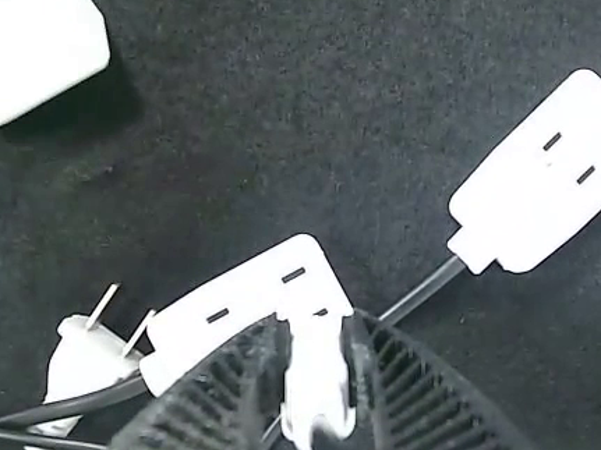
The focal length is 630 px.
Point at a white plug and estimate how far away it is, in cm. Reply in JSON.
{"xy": [583, 145], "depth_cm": 15.8}
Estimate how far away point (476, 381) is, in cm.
17.5
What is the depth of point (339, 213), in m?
0.180
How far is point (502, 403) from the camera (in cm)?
17.5
